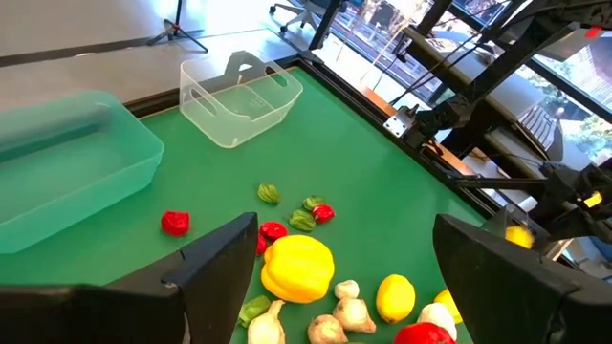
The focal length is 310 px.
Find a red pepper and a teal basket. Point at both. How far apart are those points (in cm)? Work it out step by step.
Red pepper: pixel (273, 229), depth ≈ 42.8 cm
Teal basket: pixel (81, 152), depth ≈ 39.3 cm
Offset in the image plane ≈ 26.3 cm
Depth offset = 42.8 - 39.3 = 3.5 cm
Straight-line distance = sqrt(offset in the image plane^2 + depth offset^2) = sqrt(26.3^2 + 3.5^2) = 26.5 cm
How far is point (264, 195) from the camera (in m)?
0.472
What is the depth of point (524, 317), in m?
0.063
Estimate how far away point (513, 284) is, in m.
0.066
